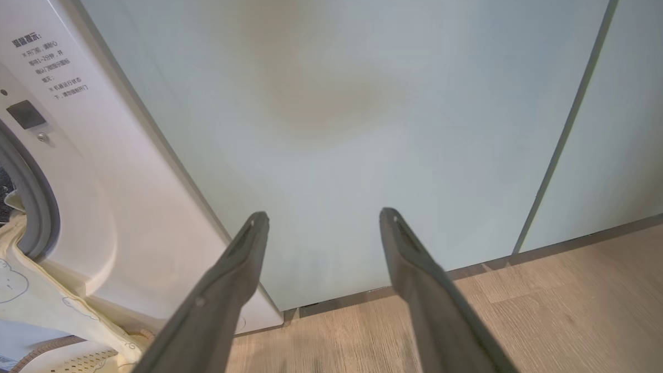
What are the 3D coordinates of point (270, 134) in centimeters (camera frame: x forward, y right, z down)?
(24.7, -5.6, -4.8)

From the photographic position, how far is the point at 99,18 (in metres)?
0.17

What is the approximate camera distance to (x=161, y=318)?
423 millimetres

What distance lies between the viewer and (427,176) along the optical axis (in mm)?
316

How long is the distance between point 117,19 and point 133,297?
0.37 m

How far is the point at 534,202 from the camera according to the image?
386 millimetres

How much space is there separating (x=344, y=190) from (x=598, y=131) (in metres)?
0.32

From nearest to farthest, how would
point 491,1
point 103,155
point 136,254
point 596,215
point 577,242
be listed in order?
1. point 491,1
2. point 103,155
3. point 136,254
4. point 596,215
5. point 577,242

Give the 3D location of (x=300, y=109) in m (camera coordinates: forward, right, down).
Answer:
(0.237, -0.026, -0.067)

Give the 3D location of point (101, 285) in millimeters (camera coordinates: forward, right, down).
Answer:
(348, -309, 133)

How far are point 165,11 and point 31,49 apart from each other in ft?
0.34

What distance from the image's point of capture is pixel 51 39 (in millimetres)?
173

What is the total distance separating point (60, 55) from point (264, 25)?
15.0 cm

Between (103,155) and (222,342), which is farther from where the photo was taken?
(103,155)

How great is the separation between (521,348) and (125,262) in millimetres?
600

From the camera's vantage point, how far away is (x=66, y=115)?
0.21 m

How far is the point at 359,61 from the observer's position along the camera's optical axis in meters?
0.22

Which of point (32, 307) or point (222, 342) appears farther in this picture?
point (32, 307)

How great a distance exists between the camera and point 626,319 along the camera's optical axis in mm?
428

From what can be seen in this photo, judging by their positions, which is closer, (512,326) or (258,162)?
(258,162)

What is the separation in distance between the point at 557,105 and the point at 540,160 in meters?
0.07

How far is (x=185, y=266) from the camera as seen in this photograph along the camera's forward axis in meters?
0.35

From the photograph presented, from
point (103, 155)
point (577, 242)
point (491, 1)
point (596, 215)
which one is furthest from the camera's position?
point (577, 242)
